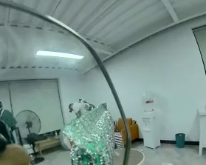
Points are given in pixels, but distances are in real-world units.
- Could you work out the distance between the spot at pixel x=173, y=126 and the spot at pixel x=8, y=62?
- approximately 15.6 feet
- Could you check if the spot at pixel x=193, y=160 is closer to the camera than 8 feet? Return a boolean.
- true
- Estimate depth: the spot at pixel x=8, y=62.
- approximately 9.2 feet
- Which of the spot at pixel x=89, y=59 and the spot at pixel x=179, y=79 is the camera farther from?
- the spot at pixel x=89, y=59
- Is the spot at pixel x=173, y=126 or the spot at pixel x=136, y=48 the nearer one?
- the spot at pixel x=173, y=126
